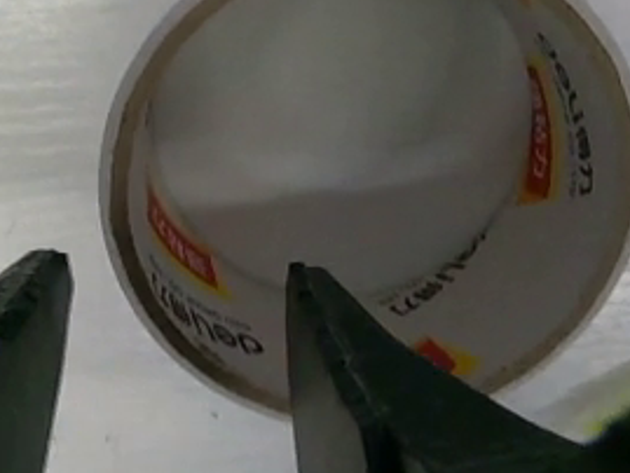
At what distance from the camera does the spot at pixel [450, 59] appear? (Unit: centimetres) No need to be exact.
18 centimetres
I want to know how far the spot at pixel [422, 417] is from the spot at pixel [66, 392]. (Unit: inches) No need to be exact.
5 inches
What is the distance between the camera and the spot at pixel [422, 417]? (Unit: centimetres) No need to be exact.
9 centimetres
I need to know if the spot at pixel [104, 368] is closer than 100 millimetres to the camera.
No
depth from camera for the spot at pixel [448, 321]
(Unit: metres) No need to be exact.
0.18 metres
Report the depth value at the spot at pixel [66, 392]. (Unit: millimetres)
203 millimetres
